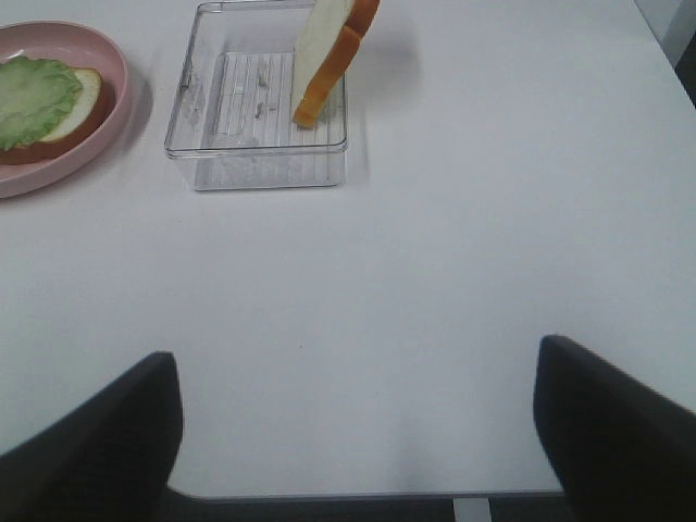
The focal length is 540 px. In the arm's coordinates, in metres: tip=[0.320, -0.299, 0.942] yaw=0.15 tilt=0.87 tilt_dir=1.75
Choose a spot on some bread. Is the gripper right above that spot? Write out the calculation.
Bread: at (88, 113)
Spot straight below the gripper: (351, 480)
Offset right in the image: about -0.215 m
Offset up in the image: about 0.279 m
Image right, in the arm's axes = (cos(yaw), sin(yaw)) = (cos(0.15), sin(0.15)) = (0.989, 0.149)
Image up, in the arm's axes = (-sin(yaw), cos(yaw)) = (-0.149, 0.989)
Move = offset right * image right + offset up * image up = -0.215 * (0.989, 0.149) + 0.279 * (-0.149, 0.989) = (-0.254, 0.244) m
Target = tip + move = (0.320, -0.299) + (-0.254, 0.244) = (0.066, -0.055) m
Distance to move = sqrt((-0.254)^2 + 0.244^2) = 0.352 m
Lined up (within 0.02 m)? 0.352 >= 0.02, so no
